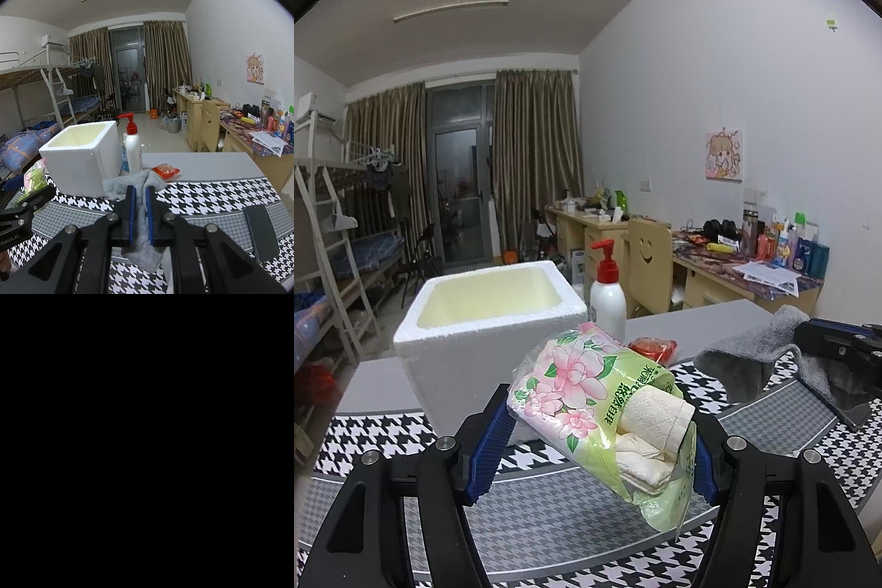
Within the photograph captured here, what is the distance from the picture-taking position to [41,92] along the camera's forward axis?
7.308 ft

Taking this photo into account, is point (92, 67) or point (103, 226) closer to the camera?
point (103, 226)

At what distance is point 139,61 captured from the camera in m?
3.31

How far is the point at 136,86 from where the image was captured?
12.021 feet

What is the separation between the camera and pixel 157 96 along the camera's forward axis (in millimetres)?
3552

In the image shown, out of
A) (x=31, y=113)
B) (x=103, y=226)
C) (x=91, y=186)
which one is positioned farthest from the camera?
(x=31, y=113)

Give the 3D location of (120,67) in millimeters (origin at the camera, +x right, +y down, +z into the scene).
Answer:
(-705, -2260, 3405)

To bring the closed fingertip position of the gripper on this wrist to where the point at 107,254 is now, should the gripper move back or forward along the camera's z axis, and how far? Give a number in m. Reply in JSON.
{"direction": "back", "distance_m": 0.081}

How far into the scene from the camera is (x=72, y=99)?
338.9cm

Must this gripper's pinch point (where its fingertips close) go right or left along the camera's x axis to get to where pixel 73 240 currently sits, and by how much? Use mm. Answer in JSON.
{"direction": "left", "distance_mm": 31}

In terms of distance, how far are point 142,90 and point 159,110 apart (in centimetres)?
75.7

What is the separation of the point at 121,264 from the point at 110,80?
12.894ft

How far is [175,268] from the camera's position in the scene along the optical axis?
43 millimetres

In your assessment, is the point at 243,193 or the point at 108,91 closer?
the point at 243,193

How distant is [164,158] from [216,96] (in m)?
2.08

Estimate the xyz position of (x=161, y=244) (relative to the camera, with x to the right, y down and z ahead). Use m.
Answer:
(0.009, 0.055, 0.064)

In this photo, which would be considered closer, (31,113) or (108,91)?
(31,113)

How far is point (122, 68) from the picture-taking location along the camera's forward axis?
3.42 m

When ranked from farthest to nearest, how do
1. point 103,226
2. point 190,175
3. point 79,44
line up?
point 79,44 → point 190,175 → point 103,226

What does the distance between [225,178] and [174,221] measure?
399 mm

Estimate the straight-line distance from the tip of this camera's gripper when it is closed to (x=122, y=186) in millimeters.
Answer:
20

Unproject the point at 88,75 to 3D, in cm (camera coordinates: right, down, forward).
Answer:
(-122.8, -154.1, 248.6)

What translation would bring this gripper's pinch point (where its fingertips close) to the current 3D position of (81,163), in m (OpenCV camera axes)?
(-0.141, -0.008, 0.155)

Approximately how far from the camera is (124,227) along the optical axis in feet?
0.23

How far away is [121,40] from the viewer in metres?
3.02

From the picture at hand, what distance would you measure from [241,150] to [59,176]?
0.87 metres

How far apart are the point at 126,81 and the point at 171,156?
367.8 cm
